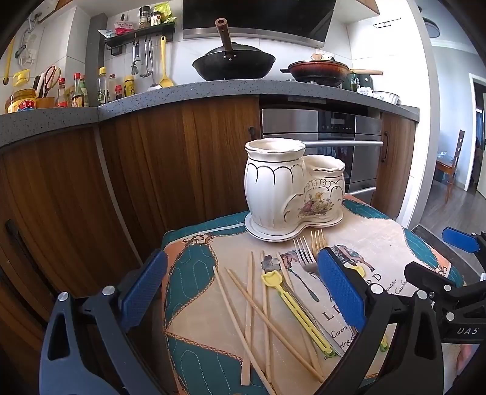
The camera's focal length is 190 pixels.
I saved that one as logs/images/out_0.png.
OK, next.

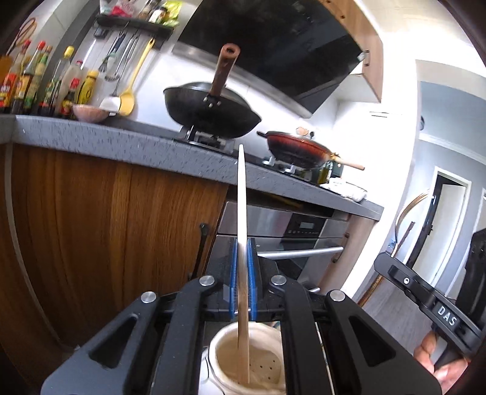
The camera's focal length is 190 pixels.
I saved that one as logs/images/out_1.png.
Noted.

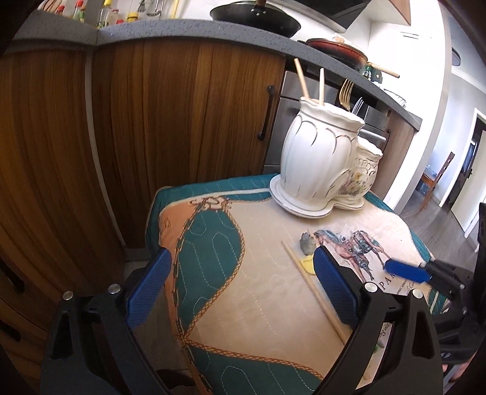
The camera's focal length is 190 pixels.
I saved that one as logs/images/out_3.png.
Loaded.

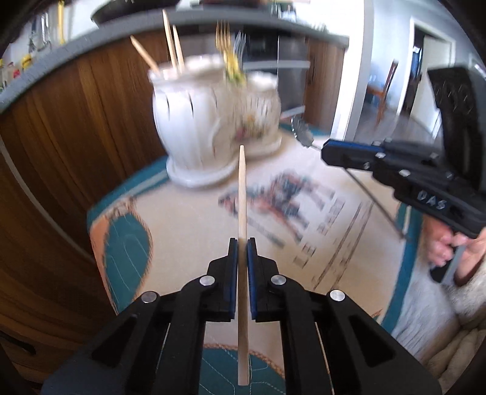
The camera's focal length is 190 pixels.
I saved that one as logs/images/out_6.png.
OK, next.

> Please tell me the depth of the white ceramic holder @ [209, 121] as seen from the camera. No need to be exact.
Looking through the camera, the white ceramic holder @ [209, 121] is about 18cm away.
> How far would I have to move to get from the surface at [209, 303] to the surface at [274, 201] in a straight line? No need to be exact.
Measured in 3D, the distance from the surface at [209, 303] to the surface at [274, 201] is 17cm.
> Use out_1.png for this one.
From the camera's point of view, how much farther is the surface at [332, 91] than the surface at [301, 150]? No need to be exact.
The camera's distance to the surface at [332, 91] is greater than its distance to the surface at [301, 150] by 19cm.
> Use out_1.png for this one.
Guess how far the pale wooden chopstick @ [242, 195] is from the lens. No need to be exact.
In camera coordinates, the pale wooden chopstick @ [242, 195] has a depth of 15cm.
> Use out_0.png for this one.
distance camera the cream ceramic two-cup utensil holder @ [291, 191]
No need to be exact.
The distance from the camera to the cream ceramic two-cup utensil holder @ [291, 191] is 24cm.
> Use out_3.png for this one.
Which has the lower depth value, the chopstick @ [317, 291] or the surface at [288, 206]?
Depth-wise, of the chopstick @ [317, 291] and the surface at [288, 206], the nearer is the chopstick @ [317, 291].
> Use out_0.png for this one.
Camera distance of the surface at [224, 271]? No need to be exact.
The depth at the surface at [224, 271] is 25cm.
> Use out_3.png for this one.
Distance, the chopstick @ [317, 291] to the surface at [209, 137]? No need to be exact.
The distance from the chopstick @ [317, 291] to the surface at [209, 137] is 41cm.
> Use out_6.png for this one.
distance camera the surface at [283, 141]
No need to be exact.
Looking through the camera, the surface at [283, 141] is about 32cm away.
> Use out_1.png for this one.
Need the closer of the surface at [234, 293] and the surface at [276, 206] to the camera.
Between the surface at [234, 293] and the surface at [276, 206], the one that comes first in depth is the surface at [234, 293].
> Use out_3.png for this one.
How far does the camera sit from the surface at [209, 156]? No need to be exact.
The depth of the surface at [209, 156] is 48cm.
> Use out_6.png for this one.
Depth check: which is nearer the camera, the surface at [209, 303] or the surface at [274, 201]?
Out of the surface at [209, 303] and the surface at [274, 201], closest to the camera is the surface at [209, 303].
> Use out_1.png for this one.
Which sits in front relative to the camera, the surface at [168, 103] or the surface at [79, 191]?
Checking the surface at [168, 103] against the surface at [79, 191], the one with less depth is the surface at [79, 191].
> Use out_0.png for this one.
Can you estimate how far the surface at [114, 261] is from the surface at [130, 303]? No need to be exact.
A string stretched from the surface at [130, 303] to the surface at [114, 261] would measure 48cm.
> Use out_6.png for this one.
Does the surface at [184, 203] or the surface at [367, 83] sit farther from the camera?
Between the surface at [184, 203] and the surface at [367, 83], the greater distance from the camera belongs to the surface at [367, 83].
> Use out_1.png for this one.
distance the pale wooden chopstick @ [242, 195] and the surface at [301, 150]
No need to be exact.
The pale wooden chopstick @ [242, 195] and the surface at [301, 150] sit about 65cm from each other.
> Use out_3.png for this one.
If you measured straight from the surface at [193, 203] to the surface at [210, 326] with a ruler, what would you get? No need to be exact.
The distance separating the surface at [193, 203] and the surface at [210, 326] is roughly 15cm.
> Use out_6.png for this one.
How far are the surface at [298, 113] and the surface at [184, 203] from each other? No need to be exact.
A string stretched from the surface at [298, 113] to the surface at [184, 203] would measure 74cm.
